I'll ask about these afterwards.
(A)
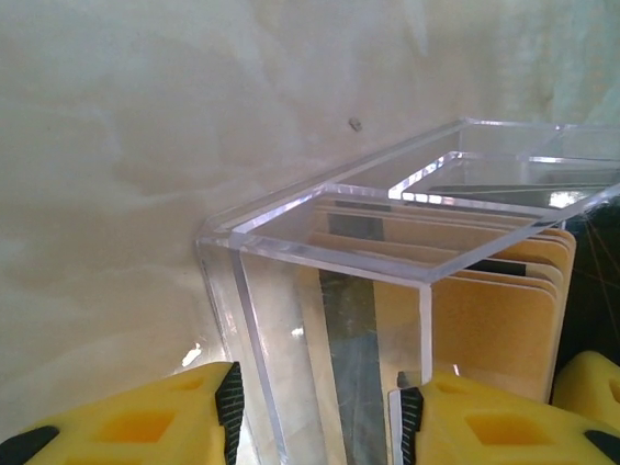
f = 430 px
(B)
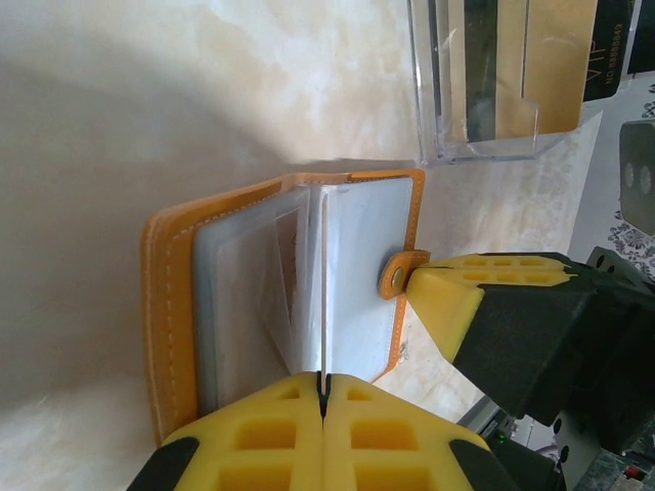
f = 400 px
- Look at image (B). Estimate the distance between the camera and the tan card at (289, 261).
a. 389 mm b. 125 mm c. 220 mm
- b. 125 mm
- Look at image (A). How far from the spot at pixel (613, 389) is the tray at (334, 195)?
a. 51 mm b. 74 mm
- b. 74 mm
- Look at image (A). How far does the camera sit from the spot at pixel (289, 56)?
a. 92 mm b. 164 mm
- a. 92 mm
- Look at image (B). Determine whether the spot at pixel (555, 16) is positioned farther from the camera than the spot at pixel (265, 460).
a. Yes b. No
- a. Yes
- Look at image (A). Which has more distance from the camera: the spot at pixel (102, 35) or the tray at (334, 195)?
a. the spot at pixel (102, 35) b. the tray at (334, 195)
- b. the tray at (334, 195)
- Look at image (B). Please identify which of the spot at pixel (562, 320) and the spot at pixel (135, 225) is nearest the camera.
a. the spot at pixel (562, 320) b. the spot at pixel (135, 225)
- b. the spot at pixel (135, 225)
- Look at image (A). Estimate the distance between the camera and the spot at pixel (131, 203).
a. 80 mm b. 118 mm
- a. 80 mm
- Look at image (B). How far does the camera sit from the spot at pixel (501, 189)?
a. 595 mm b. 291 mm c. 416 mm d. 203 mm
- b. 291 mm
